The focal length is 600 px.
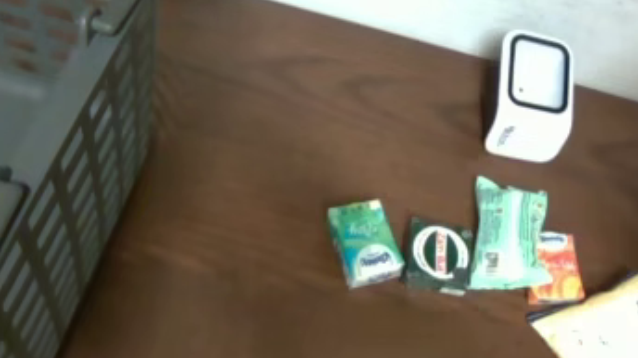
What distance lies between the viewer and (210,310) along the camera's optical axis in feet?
1.727

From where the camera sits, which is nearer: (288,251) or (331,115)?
(288,251)

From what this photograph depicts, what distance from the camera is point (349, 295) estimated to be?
0.551 meters

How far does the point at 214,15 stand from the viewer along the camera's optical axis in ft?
2.322

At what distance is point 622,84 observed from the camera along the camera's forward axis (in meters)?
0.741

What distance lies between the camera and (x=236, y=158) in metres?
0.611

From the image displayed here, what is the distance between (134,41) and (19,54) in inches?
9.33

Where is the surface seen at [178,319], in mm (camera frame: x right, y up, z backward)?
(-114, -118, -518)

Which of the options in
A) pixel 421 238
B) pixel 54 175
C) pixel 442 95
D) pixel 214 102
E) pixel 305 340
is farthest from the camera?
pixel 442 95

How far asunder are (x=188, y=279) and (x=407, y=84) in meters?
0.332

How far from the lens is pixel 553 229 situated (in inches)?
24.60

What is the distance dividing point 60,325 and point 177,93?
0.915 ft

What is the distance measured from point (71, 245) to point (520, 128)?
17.54 inches

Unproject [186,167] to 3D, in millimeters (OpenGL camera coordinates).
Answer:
(-121, 9, -597)

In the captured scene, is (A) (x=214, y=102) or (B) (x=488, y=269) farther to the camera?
(A) (x=214, y=102)

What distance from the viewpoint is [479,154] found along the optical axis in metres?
0.662

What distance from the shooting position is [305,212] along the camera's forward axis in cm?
59.0

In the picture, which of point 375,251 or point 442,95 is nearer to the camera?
point 375,251

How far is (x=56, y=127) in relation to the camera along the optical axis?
0.292m

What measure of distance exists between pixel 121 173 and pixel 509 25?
18.42 inches

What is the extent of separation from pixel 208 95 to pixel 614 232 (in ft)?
1.522

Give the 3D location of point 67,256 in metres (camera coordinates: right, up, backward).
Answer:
(-0.151, -0.049, -0.395)

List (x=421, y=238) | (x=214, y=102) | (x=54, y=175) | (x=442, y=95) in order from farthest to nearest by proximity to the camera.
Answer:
(x=442, y=95)
(x=214, y=102)
(x=421, y=238)
(x=54, y=175)
